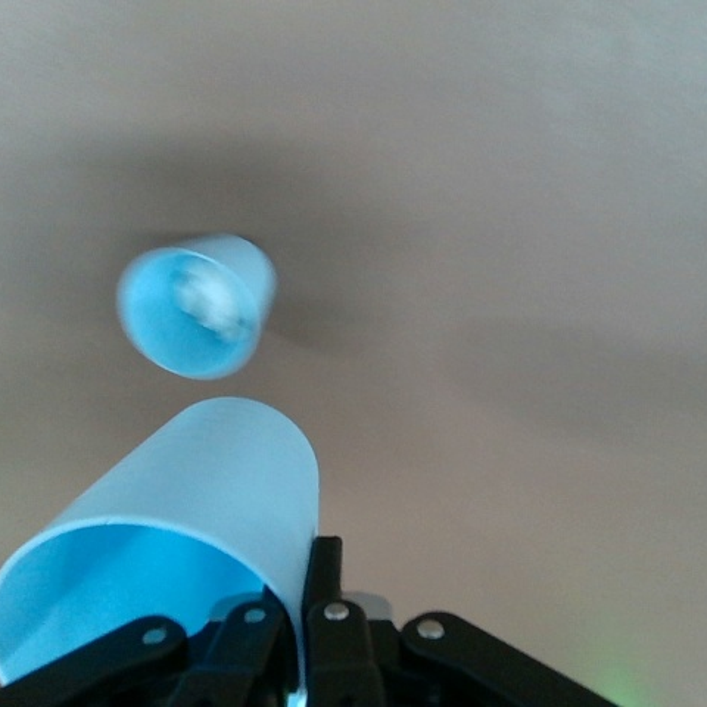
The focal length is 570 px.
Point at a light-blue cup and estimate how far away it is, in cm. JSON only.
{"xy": [202, 519], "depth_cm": 12.1}
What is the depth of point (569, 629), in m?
0.476
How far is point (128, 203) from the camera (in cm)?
38.4
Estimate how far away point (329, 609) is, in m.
0.117
